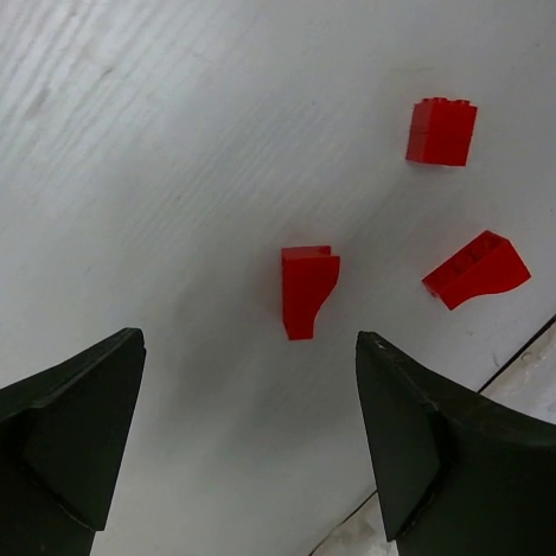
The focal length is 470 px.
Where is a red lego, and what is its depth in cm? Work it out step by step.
Location: (487, 267)
Endpoints: (444, 303), (514, 249)
Span in the image = sqrt((514 - 444)^2 + (303 - 249)^2) = 88 px
Real span: about 3.1 cm
Depth = focal length * real span / span in the image = 470 * 3.1 / 88 = 16.6 cm
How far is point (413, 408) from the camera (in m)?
0.091
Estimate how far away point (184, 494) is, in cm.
21.3
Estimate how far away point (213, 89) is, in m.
0.156
